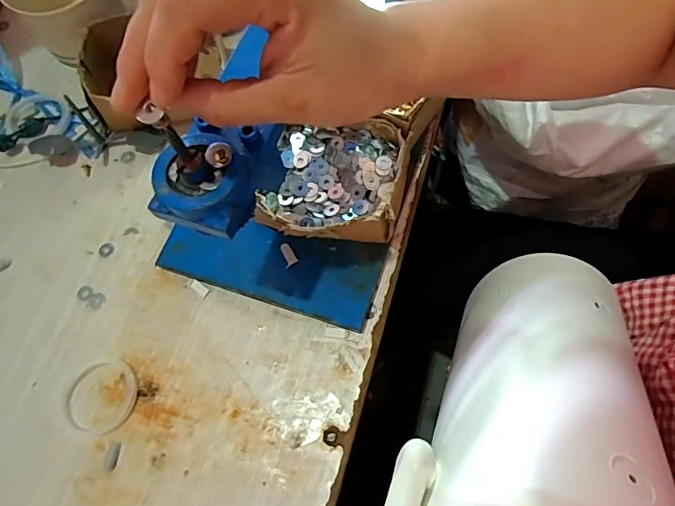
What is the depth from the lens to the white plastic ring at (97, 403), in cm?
38.4
